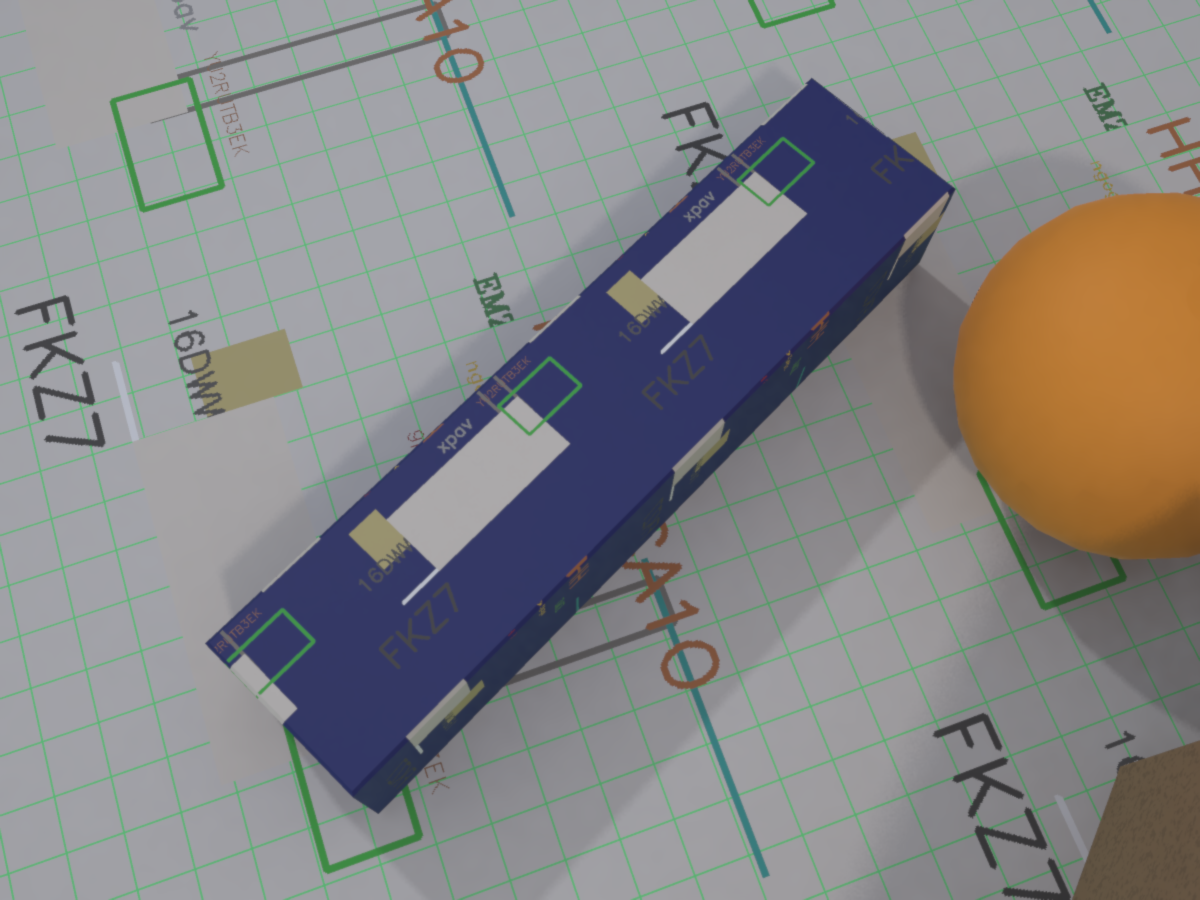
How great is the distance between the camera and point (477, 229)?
1.112 ft

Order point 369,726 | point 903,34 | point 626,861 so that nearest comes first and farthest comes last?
point 369,726
point 626,861
point 903,34

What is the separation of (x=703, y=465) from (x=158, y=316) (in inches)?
5.48

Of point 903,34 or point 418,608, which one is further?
point 903,34

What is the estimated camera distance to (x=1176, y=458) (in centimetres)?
25.4

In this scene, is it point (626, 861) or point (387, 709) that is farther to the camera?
point (626, 861)

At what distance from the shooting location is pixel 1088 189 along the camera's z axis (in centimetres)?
34.5

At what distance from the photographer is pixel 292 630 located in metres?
0.266

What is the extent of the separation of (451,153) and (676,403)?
0.106 meters

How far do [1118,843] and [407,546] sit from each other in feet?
0.514

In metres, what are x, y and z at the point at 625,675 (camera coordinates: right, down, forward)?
(0.006, 0.050, 0.301)

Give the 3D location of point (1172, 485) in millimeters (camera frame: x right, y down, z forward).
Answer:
(109, 7, 257)

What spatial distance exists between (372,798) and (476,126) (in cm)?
17.3

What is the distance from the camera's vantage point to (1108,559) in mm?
311

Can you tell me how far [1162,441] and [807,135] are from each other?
10.6 cm

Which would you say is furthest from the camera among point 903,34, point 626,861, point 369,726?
point 903,34

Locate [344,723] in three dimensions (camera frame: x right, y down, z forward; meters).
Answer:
(-0.049, 0.053, 0.260)

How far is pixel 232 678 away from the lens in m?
0.299

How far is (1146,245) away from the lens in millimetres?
261

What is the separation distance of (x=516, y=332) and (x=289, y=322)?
56mm

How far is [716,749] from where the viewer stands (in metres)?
0.295

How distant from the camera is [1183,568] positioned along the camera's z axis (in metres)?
0.311
